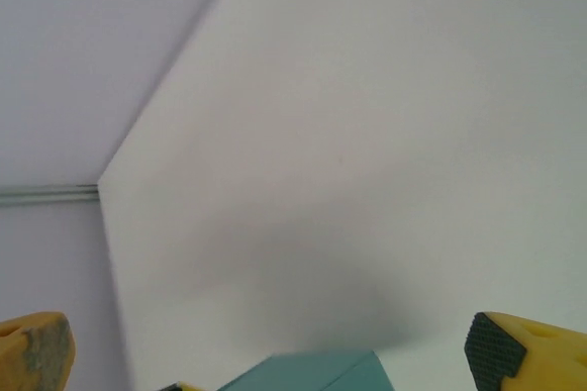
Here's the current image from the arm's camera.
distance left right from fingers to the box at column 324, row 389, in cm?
right 3.3 cm
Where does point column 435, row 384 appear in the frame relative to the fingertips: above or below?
below
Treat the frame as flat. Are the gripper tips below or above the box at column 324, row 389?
above
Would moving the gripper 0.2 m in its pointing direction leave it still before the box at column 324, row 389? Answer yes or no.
no
